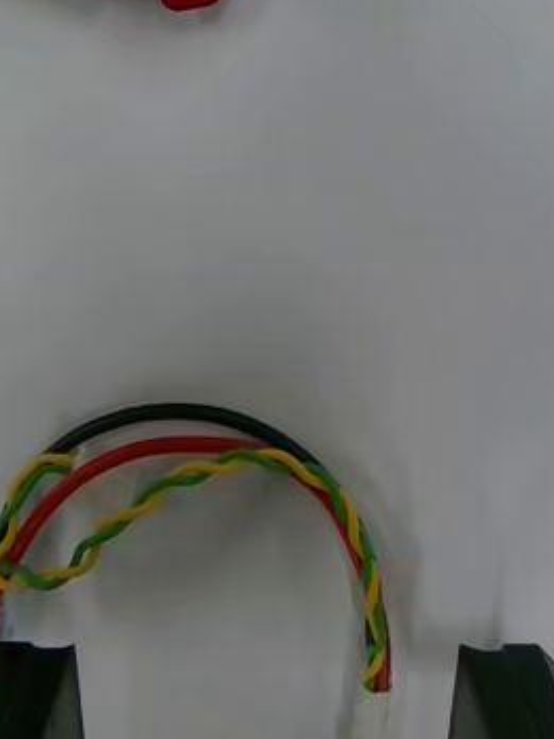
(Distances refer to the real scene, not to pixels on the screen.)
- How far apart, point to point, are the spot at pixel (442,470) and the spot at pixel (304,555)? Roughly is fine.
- 2 cm
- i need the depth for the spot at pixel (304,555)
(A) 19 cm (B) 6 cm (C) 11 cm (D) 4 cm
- (C) 11 cm
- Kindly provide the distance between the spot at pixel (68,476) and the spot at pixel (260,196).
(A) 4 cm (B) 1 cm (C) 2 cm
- (A) 4 cm
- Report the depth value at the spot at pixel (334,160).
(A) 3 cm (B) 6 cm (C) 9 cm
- (C) 9 cm
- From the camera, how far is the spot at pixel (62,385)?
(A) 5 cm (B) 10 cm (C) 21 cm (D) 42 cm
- (B) 10 cm
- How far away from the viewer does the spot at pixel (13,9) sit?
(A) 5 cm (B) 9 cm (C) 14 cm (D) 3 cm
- (B) 9 cm
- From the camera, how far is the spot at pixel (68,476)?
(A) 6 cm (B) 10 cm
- (B) 10 cm
